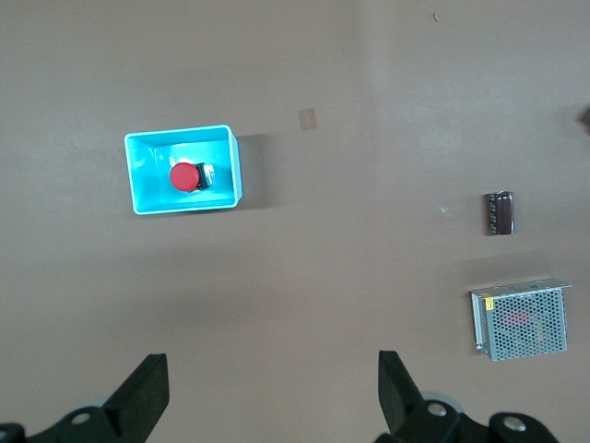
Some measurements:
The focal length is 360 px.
Question: Of the spot at pixel 127,399 and the cyan tray near 139,176, which is a longer way from the camera? Answer in a sentence.
Answer: Of the spot at pixel 127,399 and the cyan tray near 139,176, the one with the larger depth is the cyan tray near 139,176.

Question: Depth to the dark cylinder near 501,213, please. Answer in a sentence.
Answer: The range from the camera to the dark cylinder near 501,213 is 514 mm.

Question: Quick one: depth of the red button near 184,176? Answer in a sentence.
Answer: The picture puts the red button near 184,176 at a depth of 467 mm.

Question: distance camera the spot at pixel 549,248
Answer in a sentence.
Answer: The scene depth at the spot at pixel 549,248 is 536 mm.

Question: Calculate the distance from the red button near 184,176 to the dark cylinder near 501,213. Answer in a sentence.
Answer: The red button near 184,176 and the dark cylinder near 501,213 are 447 mm apart.

Question: What distance separates the spot at pixel 471,327 from the camera? Answer in a sentence.
Answer: The spot at pixel 471,327 is at a depth of 556 mm.

Question: depth of the spot at pixel 361,85
Answer in a sentence.
Answer: The estimated depth of the spot at pixel 361,85 from the camera is 518 mm.

